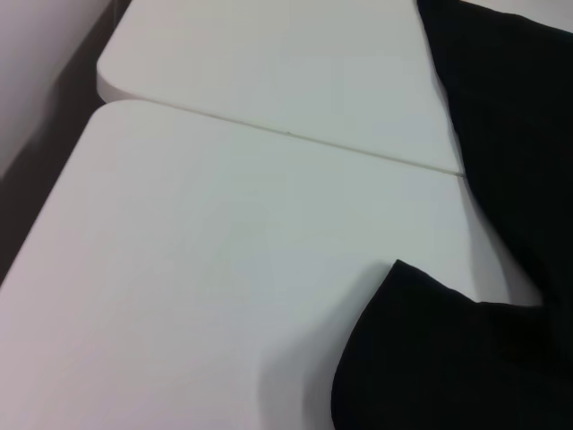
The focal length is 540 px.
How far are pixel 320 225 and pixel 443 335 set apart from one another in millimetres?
86

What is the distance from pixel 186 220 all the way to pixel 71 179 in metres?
0.062

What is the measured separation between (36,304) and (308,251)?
0.429ft

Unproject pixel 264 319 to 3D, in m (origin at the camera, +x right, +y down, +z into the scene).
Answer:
(-0.007, 0.047, 0.250)

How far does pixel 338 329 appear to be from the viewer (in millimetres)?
256

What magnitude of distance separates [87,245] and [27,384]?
0.230 feet

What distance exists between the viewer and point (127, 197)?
0.919 ft

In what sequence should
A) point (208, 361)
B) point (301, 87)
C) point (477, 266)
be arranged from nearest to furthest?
1. point (208, 361)
2. point (477, 266)
3. point (301, 87)

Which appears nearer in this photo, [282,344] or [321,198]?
[282,344]

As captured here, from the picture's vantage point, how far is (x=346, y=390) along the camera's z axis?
23.3cm

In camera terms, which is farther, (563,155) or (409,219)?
(563,155)

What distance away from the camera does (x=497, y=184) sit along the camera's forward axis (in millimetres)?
368

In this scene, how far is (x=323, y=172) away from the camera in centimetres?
33.5

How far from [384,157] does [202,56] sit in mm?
148

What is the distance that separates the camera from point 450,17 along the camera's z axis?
55.1 centimetres

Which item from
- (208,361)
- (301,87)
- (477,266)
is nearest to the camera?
(208,361)

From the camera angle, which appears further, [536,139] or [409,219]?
[536,139]

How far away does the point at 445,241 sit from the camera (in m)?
0.319

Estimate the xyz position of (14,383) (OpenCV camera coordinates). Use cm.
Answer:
(-9.8, 6.1, 20.2)

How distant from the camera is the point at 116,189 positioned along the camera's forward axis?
282mm

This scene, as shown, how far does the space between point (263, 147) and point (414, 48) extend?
0.225 meters

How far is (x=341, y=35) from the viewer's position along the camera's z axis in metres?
0.470

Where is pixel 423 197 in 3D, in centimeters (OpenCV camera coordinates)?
(8.9, -1.3, 34.3)
